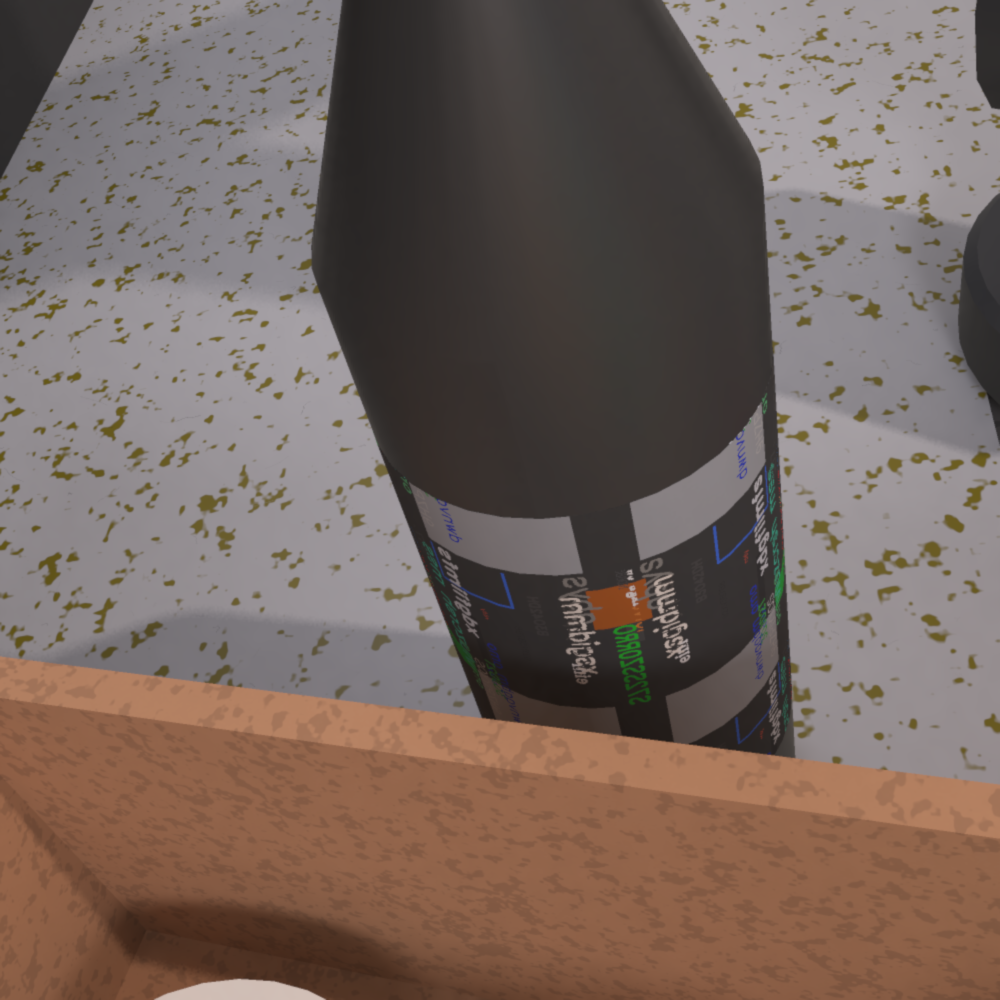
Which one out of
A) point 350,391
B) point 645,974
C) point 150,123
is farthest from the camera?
point 150,123

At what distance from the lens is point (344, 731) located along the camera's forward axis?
22.8cm

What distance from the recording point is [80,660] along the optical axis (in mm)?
414

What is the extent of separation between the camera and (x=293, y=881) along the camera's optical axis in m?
0.284

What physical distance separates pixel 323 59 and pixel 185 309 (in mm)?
200

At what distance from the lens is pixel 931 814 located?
196mm

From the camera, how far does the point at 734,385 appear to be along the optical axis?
0.208m

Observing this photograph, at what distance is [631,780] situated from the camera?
210mm

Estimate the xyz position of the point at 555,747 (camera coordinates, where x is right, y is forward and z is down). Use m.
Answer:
(0.009, 0.217, 0.042)

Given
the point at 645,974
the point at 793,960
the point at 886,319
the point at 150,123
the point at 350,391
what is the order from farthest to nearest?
the point at 150,123 > the point at 350,391 > the point at 886,319 > the point at 645,974 > the point at 793,960

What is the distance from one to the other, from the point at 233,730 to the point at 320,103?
467mm

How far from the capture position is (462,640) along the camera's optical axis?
263 mm

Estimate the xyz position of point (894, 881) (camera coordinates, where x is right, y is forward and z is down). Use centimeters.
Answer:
(6.5, 21.0, 6.3)

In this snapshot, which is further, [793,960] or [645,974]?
[645,974]

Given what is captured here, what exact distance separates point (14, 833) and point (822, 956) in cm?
17.8

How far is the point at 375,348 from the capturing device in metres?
0.198

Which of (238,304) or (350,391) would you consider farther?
(238,304)

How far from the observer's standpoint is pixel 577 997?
29.2 centimetres

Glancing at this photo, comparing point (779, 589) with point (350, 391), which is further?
point (350, 391)

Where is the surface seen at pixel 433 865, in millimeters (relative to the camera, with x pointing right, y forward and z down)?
(-13, 256, 74)

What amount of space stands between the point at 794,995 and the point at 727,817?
0.238 feet

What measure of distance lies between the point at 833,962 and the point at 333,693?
0.186 meters

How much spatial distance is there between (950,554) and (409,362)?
235mm
